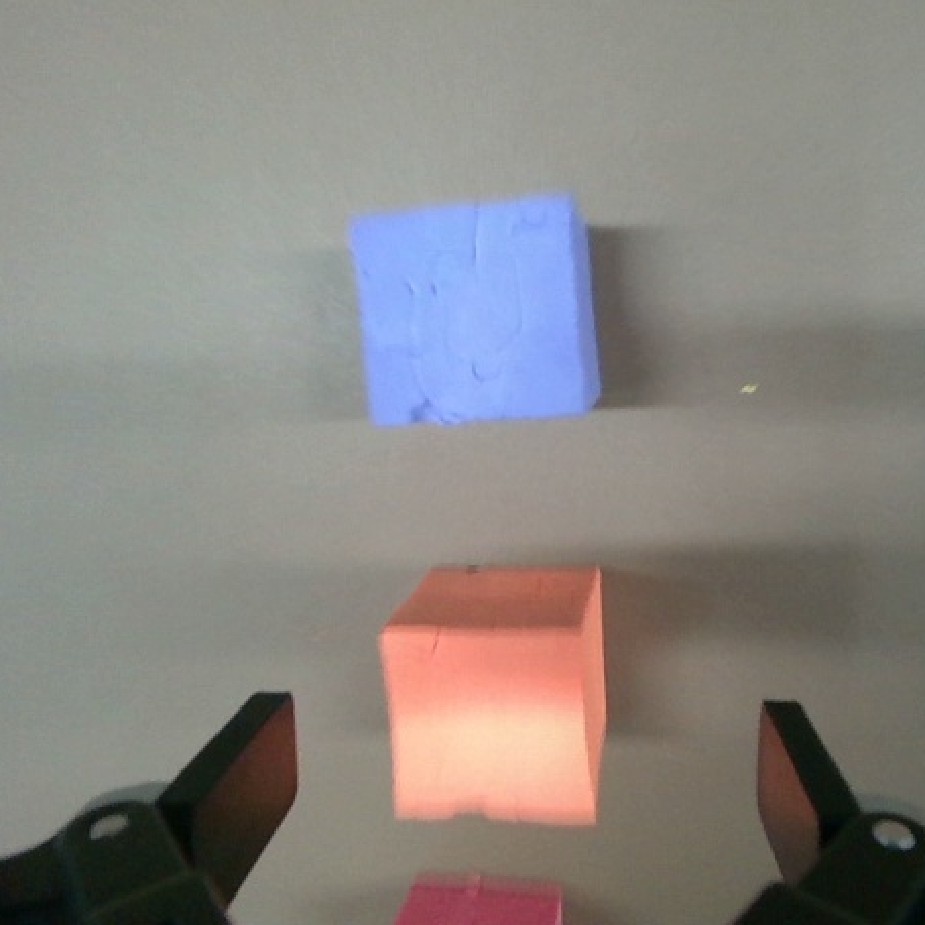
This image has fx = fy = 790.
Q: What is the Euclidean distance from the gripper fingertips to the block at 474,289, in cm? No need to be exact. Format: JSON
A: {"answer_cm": 12}
